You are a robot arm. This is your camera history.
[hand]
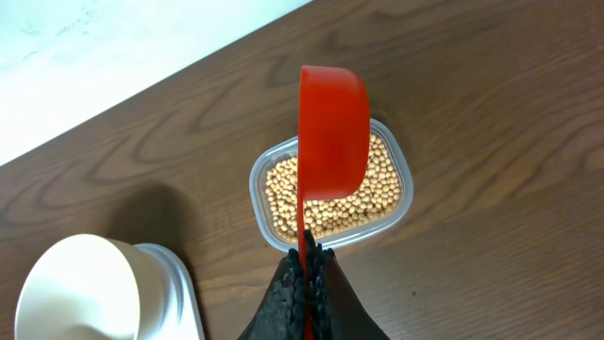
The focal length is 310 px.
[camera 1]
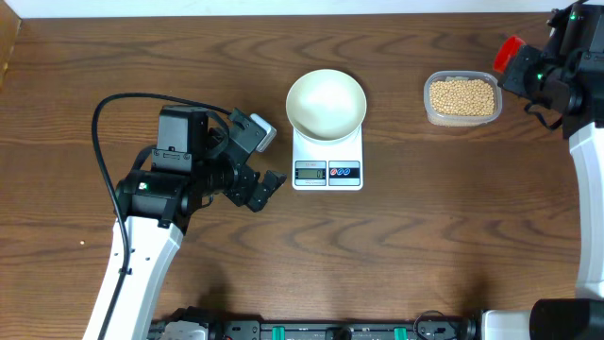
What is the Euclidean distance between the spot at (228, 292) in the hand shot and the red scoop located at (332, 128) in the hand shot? Roughly 0.350 m.
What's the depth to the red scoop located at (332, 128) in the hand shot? Roughly 0.101 m.
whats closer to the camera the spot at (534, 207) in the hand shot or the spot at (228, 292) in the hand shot The spot at (534, 207) in the hand shot.
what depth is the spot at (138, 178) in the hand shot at Roughly 0.463 m.
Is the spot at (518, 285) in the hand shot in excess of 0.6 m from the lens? No.
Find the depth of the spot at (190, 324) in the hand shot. Roughly 0.371 m.
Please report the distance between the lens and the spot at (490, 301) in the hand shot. Roughly 0.312 m.
